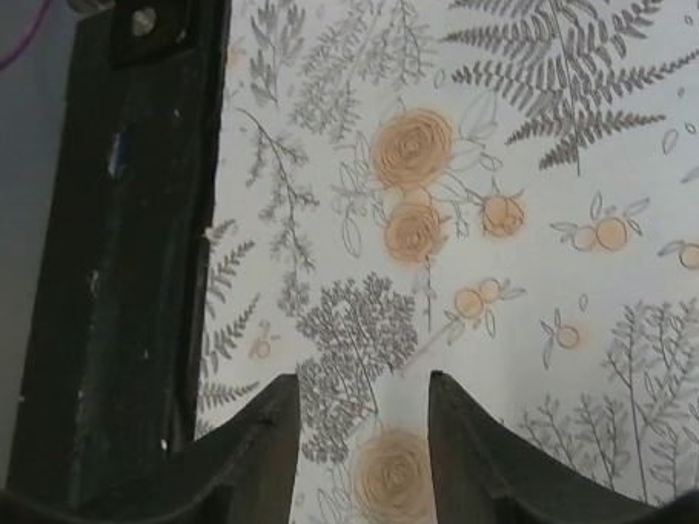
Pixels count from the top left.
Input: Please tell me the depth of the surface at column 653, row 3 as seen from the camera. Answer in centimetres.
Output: Roughly 24.7 cm.
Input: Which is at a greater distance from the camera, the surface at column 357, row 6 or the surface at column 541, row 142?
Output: The surface at column 357, row 6.
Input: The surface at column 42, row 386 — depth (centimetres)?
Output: Roughly 35.4 cm.
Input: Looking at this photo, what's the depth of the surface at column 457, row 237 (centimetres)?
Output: Roughly 25.7 cm.
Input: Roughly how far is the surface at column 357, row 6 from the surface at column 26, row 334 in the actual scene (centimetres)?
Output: Roughly 27.5 cm.
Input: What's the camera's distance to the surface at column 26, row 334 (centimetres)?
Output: Roughly 37.6 cm.
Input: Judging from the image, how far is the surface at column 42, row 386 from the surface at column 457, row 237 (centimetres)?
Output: Roughly 26.0 cm.
